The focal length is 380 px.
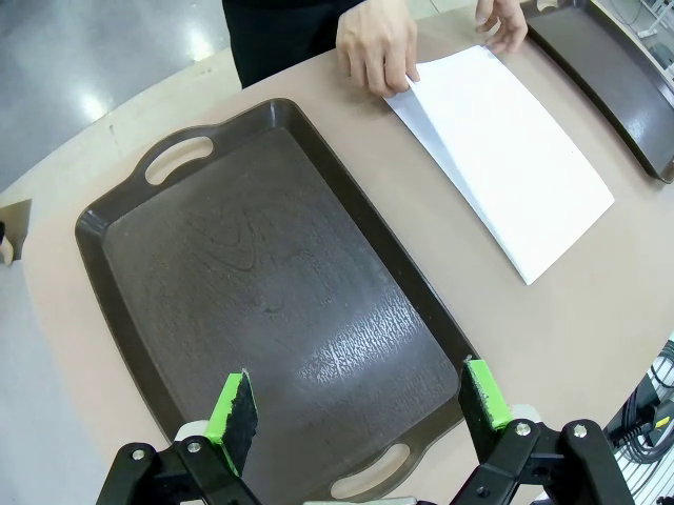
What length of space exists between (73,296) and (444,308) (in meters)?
0.400

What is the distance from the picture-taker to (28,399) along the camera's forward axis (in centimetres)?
116.2

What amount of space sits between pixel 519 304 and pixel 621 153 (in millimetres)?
332

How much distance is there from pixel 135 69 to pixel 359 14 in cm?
172.4

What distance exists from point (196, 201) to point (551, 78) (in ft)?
1.781

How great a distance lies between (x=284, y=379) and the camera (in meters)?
0.350

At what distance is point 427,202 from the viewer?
0.407 m

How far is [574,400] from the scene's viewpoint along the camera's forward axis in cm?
36.3

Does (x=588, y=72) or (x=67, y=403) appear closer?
(x=588, y=72)

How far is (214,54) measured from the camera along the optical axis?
157.1 cm

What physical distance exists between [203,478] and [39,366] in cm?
171.4

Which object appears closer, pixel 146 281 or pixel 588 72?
pixel 146 281

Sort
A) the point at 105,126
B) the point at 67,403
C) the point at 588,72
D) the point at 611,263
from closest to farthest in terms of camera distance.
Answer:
the point at 611,263, the point at 588,72, the point at 67,403, the point at 105,126

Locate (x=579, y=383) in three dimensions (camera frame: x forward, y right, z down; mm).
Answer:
(368, 278, 134)

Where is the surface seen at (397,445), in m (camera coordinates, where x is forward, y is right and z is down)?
(0.341, 0.055, 0.173)

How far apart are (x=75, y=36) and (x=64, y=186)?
1096 mm

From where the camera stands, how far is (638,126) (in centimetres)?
47.0

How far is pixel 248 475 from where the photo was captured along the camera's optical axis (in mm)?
324

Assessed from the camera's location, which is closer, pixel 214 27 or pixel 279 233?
pixel 279 233

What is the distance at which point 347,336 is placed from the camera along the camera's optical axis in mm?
364

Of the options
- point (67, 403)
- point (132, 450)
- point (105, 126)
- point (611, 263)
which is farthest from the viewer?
point (105, 126)

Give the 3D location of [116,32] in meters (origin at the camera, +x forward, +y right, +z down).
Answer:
(1.590, -1.275, -1.345)

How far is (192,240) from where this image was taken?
14.84 inches
